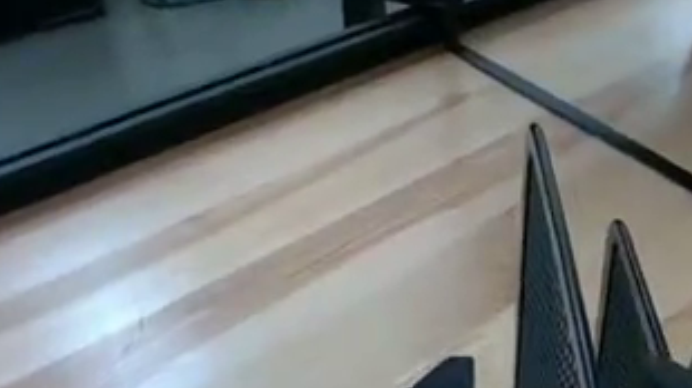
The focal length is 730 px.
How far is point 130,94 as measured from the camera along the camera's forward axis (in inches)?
78.85

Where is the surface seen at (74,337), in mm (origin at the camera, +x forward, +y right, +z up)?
(304, -104, -57)

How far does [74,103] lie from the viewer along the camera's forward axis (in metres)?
1.999

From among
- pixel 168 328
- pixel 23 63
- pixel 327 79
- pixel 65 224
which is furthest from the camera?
pixel 23 63

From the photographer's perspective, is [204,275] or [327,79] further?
[327,79]

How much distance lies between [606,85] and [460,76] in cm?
8.5

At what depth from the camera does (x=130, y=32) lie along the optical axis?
7.464 feet

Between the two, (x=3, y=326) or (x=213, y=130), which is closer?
(x=3, y=326)

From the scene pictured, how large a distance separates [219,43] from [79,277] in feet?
6.285

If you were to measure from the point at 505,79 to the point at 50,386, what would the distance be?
0.279 m

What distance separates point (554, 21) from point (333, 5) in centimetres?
187.7

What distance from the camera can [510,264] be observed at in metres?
0.303

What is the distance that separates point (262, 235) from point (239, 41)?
1.910 metres

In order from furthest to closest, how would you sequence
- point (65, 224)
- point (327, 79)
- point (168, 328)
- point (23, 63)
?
point (23, 63)
point (327, 79)
point (65, 224)
point (168, 328)

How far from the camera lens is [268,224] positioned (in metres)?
0.344

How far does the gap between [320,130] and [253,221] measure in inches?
3.00

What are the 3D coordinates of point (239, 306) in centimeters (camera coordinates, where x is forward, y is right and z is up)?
(30.5, -4.2, -4.6)

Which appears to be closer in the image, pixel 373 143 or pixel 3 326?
pixel 3 326

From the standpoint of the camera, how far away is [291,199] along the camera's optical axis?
35.6 cm

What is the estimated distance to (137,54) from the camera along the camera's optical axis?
217.4cm

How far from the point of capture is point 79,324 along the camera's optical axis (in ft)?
1.015

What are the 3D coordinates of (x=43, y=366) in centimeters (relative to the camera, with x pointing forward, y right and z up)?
(29.4, -11.2, -6.6)

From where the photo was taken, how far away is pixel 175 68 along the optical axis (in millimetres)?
2087
